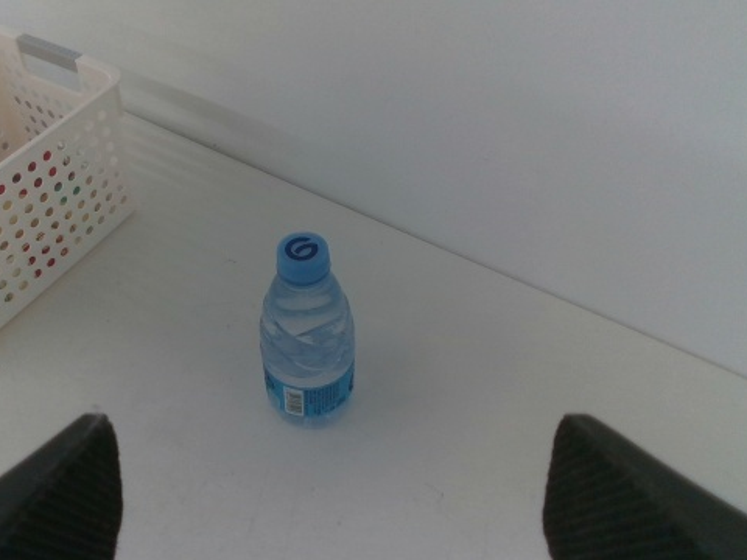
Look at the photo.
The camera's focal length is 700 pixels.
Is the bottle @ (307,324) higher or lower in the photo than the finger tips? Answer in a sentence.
In the photo, the bottle @ (307,324) appears higher than the finger tips.
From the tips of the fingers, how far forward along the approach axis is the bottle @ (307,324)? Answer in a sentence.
The gripper's remaining advance to be level with the bottle @ (307,324) is 0.295 m.
